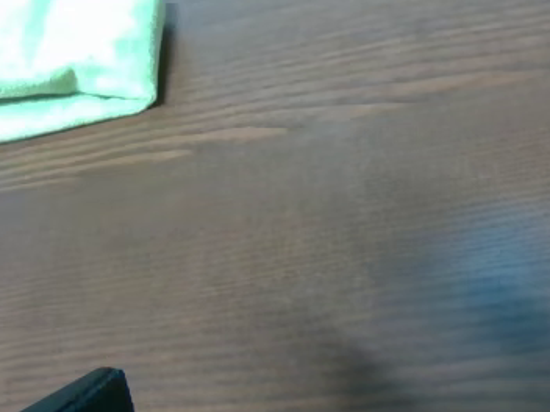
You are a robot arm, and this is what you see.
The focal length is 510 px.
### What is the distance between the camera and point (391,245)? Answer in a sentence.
From where the picture was taken, point (391,245) is about 244 mm away.

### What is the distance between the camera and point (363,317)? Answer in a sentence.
From where the picture was taken, point (363,317) is about 226 mm away.

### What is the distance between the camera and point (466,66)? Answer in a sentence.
From where the picture was taken, point (466,66) is about 303 mm away.

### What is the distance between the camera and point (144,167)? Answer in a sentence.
From where the picture was taken, point (144,167) is about 336 mm away.

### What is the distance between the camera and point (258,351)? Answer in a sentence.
From where the picture was taken, point (258,351) is about 233 mm away.

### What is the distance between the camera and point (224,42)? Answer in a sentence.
From where the picture was taken, point (224,42) is about 398 mm away.

